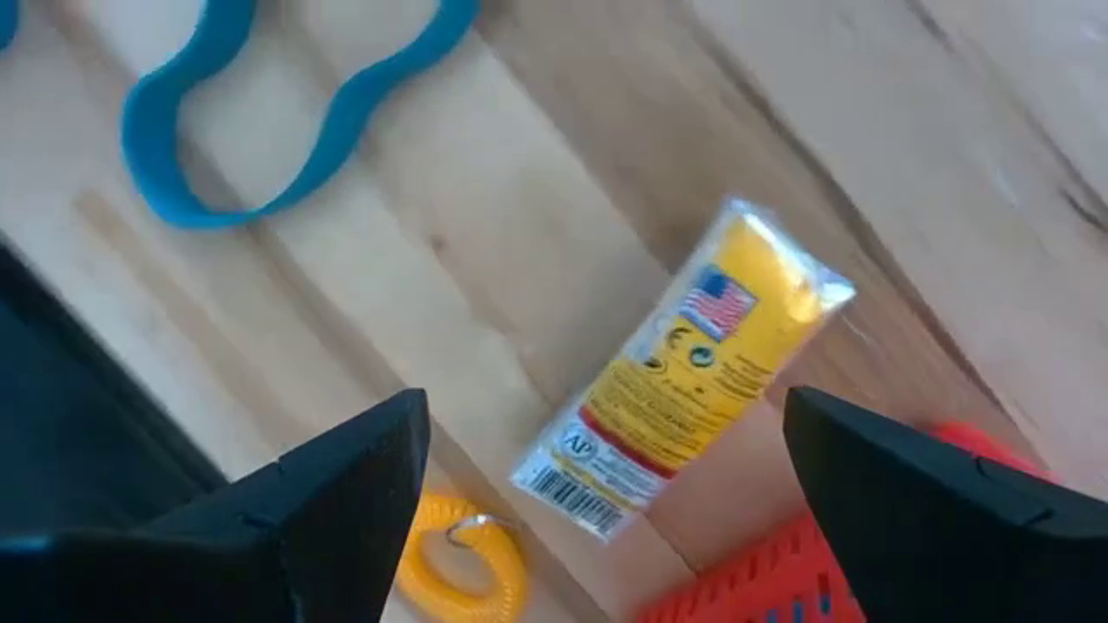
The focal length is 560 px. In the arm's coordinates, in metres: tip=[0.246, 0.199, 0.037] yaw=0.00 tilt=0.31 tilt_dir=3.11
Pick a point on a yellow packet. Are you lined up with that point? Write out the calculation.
Yellow packet: at (681, 376)
Going straight down, the gripper lands at: (641, 358)
Error right in the image ~ 0.009 m
Error up in the image ~ -0.004 m
Image right, in the arm's axes = (cos(yaw), sin(yaw)) = (cos(0.00), sin(0.00)) = (1.000, 0.000)
Image up, in the arm's axes = (-sin(yaw), cos(yaw)) = (0.000, 1.000)
Move = error right * image right + error up * image up = 0.009 * (1.000, 0.000) + (-0.004) * (0.000, 1.000) = (0.009, -0.004) m
New position = tip + move = (0.246, 0.199) + (0.009, -0.004) = (0.255, 0.195) m
Distance to move = sqrt(0.009**2 + (-0.004)**2) = 0.010 m
Lined up (within 0.02 m)? 0.010 < 0.02, so yes
